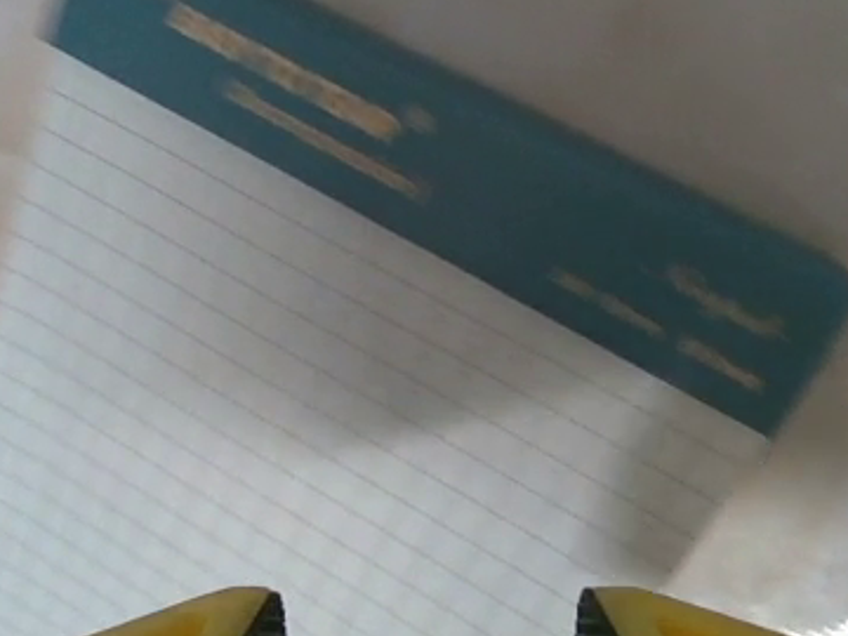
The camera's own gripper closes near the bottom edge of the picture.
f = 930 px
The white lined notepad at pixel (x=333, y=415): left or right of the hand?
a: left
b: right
a
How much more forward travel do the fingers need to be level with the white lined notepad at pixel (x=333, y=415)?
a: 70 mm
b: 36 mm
b
